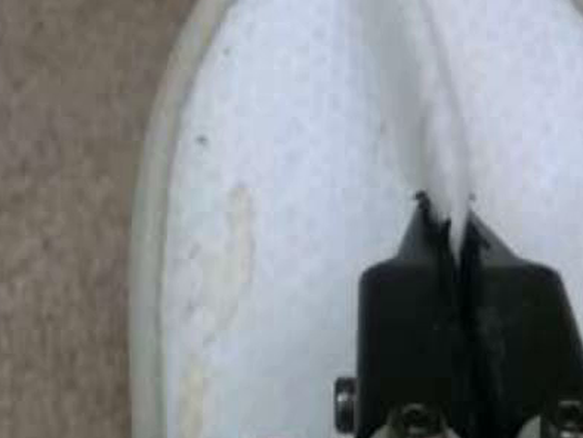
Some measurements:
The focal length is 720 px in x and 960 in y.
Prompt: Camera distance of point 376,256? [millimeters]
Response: 144 mm

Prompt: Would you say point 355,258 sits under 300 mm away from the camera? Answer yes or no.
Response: yes

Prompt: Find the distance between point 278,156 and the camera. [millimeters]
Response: 156 mm

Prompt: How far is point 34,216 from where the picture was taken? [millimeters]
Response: 201 mm

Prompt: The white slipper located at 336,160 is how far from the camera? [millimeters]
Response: 151 mm

